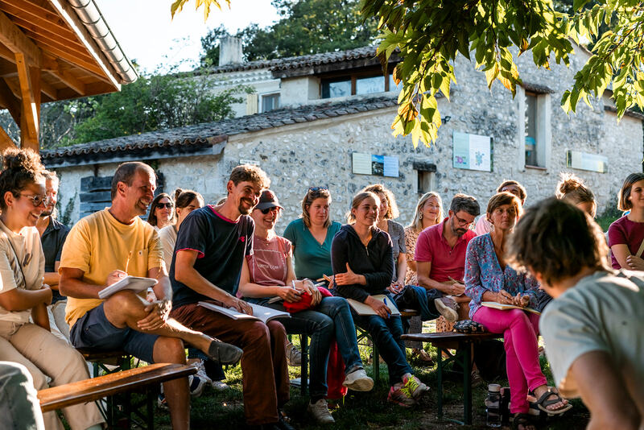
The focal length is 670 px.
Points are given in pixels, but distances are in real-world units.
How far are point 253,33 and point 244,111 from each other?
37.3ft

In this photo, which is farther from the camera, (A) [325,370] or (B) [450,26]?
(A) [325,370]

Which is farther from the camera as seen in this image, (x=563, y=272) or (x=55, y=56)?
(x=55, y=56)

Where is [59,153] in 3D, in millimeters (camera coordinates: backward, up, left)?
(-15234, 1390, 5914)

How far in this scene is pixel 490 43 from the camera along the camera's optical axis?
365 cm

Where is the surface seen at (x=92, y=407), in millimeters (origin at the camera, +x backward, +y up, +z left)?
(-3676, -1050, 1252)

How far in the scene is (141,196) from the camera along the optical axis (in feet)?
14.5

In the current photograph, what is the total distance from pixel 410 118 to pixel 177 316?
7.02 ft

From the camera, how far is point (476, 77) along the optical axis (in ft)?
60.2

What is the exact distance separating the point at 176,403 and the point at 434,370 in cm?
338

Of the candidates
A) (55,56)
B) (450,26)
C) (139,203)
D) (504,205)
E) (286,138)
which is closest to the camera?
(450,26)

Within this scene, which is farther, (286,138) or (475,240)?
(286,138)

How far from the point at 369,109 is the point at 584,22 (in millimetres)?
10686

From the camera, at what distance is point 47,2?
17.4 feet

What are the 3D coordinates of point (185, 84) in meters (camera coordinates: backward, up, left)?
(-22.28, 4.29, 4.50)

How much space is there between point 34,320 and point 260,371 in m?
1.43

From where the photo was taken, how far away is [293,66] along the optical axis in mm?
18938

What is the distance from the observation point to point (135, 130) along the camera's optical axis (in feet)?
74.0

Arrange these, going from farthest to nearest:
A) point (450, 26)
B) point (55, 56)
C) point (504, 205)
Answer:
point (55, 56) → point (504, 205) → point (450, 26)

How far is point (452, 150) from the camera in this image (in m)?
17.8

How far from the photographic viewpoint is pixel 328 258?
675 cm

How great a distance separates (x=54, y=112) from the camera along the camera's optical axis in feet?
86.7

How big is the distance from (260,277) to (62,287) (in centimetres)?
180
